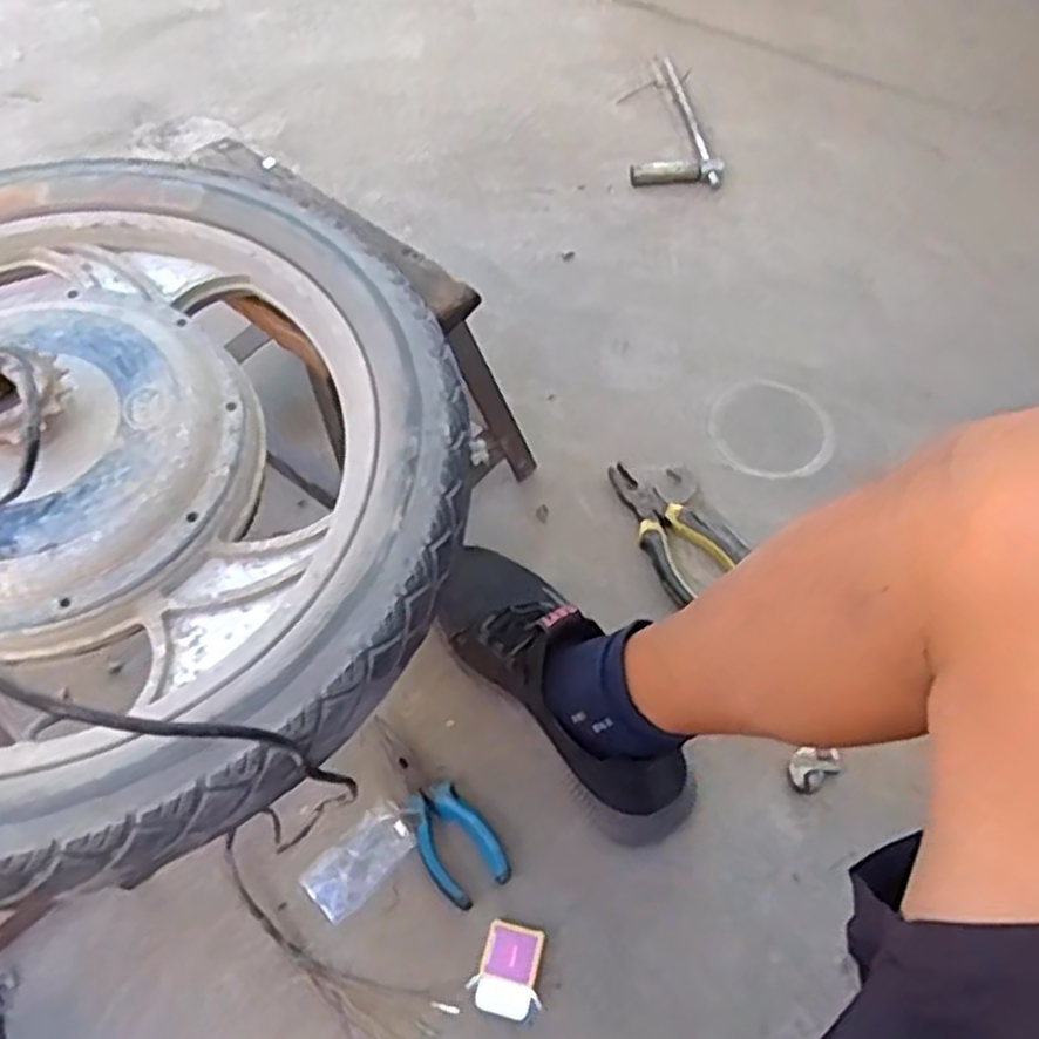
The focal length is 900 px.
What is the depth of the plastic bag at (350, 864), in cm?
68.6
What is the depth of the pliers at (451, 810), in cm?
69.8
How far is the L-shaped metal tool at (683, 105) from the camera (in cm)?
108.5
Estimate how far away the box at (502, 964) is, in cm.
64.5
